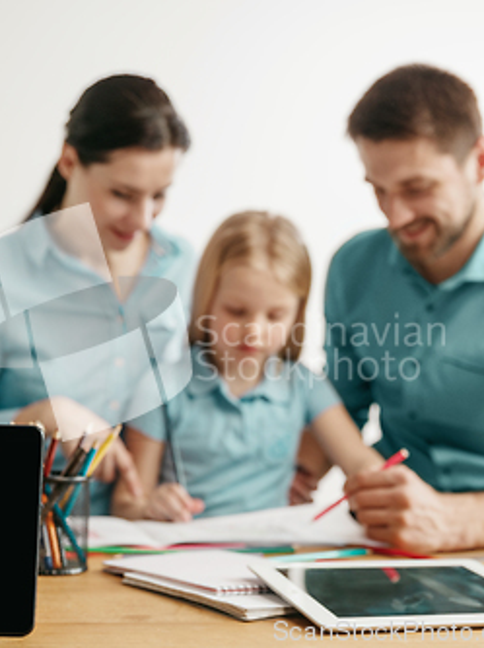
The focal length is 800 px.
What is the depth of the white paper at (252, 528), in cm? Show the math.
Opposite edges: (89, 530), (362, 526)
Real size across the view ≈ 34.2 cm
Size in pixels = √((362 − 89)² + (530 − 526)²) = 273 px
Depth = focal length × real size ÷ size in pixels = 800 × 34.2 ÷ 273 = 100.2 cm
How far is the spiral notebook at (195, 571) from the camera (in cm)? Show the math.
Opposite edges: (104, 568), (261, 580)
Real size across the view ≈ 14.1 cm
Size in pixels = √((261 − 104)² + (580 − 568)²) = 157 px
Depth = focal length × real size ÷ size in pixels = 800 × 14.1 ÷ 157 = 71.8 cm
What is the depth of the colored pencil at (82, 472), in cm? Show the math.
Opposite edges: (98, 443), (61, 513)
Real size across the view ≈ 7.6 cm
Size in pixels = √((98 − 61)² + (513 − 443)²) = 79 px
Depth = focal length × real size ÷ size in pixels = 800 × 7.6 ÷ 79 = 77.0 cm
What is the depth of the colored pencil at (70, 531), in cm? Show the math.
Opposite edges: (54, 506), (85, 561)
Real size across the view ≈ 6.1 cm
Size in pixels = √((85 − 54)² + (561 − 506)²) = 63 px
Depth = focal length × real size ÷ size in pixels = 800 × 6.1 ÷ 63 = 77.5 cm
